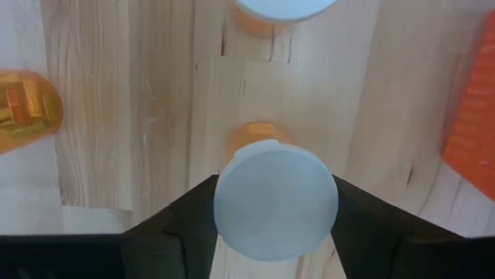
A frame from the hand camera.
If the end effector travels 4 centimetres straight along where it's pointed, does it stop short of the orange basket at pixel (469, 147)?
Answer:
no
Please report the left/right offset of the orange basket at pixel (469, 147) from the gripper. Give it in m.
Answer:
0.106 metres right
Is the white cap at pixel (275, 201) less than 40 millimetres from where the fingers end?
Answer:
yes
